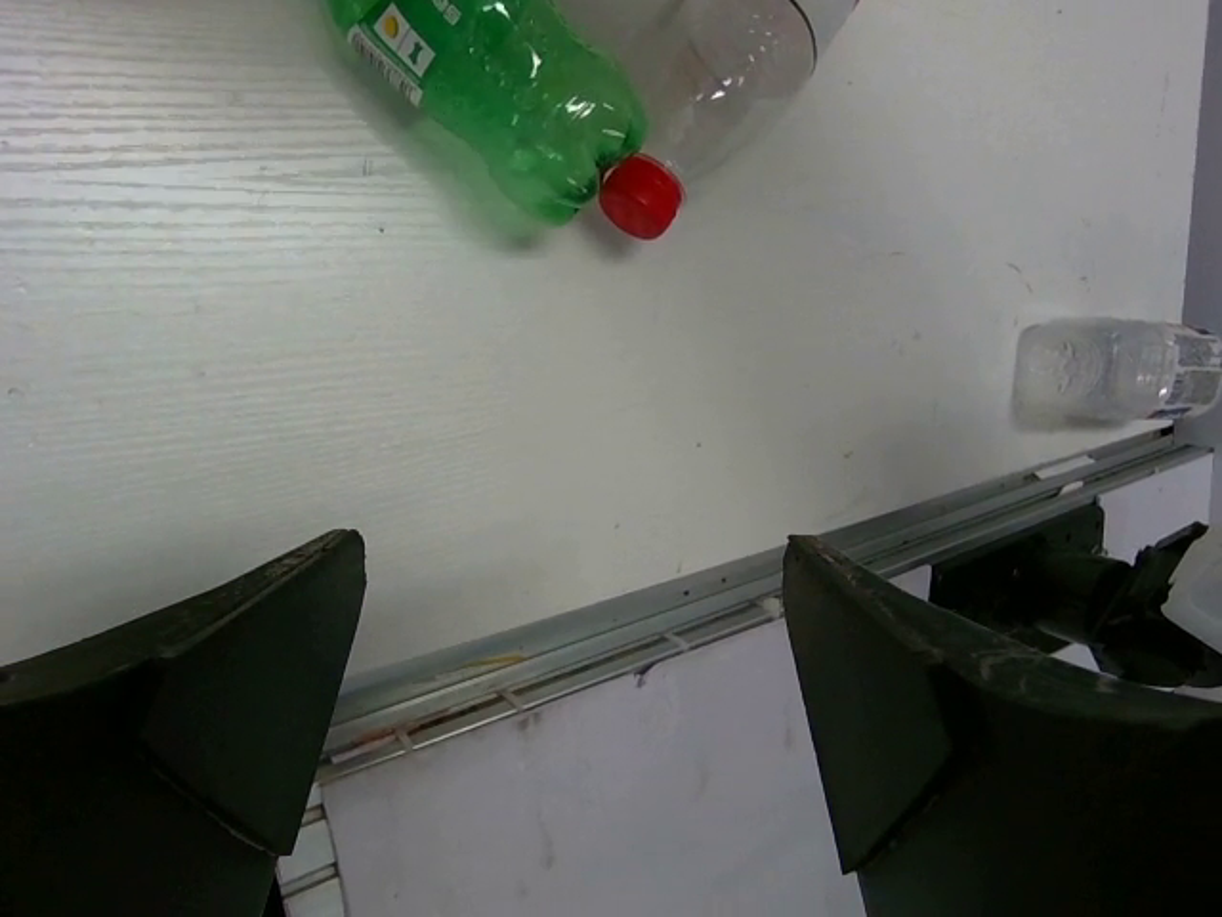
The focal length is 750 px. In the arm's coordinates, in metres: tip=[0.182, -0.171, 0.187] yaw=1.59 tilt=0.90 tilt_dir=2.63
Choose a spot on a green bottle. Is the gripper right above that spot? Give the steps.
Green bottle: at (487, 96)
Going straight down, the gripper lands at: (349, 453)
Gap right in the image ≈ 0.039 m
Gap up in the image ≈ 0.125 m
Image right, in the arm's axes = (cos(yaw), sin(yaw)) = (cos(1.59), sin(1.59)) = (-0.019, 1.000)
Image up, in the arm's axes = (-sin(yaw), cos(yaw)) = (-1.000, -0.019)
Move = gap right · image right + gap up · image up = 0.039 · (-0.019, 1.000) + 0.125 · (-1.000, -0.019) = (-0.126, 0.037) m
Goal = tip + move = (0.182, -0.171) + (-0.126, 0.037) = (0.056, -0.134) m
Length of the move = √((-0.126)² + 0.037²) = 0.131 m
Lined up (within 0.02 m)? 0.131 ≥ 0.02, so no
